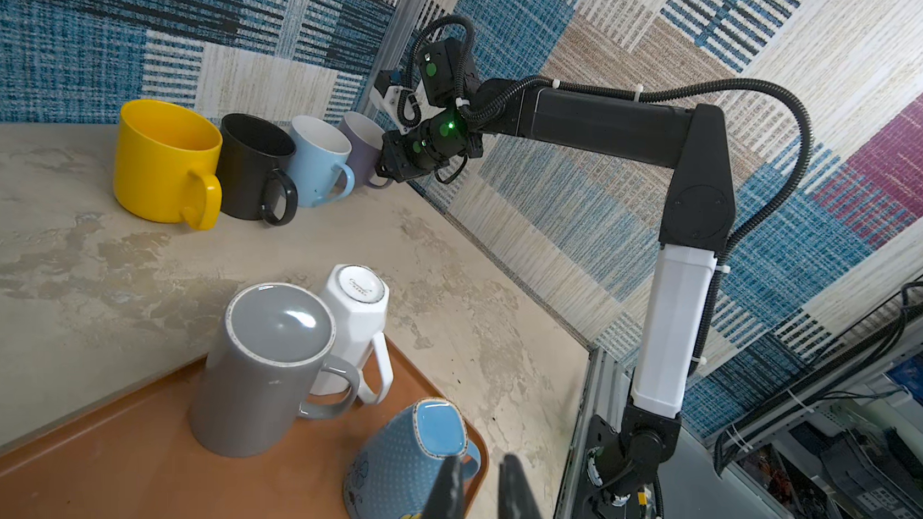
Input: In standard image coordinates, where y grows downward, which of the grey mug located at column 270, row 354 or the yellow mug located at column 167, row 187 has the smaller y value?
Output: The yellow mug.
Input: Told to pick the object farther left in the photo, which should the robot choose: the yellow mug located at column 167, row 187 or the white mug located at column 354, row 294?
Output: The yellow mug.
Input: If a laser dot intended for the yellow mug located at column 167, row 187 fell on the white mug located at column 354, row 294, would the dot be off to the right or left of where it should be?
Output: Right.
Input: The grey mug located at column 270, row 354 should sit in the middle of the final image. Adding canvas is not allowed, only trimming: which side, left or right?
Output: Right.
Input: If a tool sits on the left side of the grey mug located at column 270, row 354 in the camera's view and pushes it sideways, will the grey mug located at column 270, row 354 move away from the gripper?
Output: No.
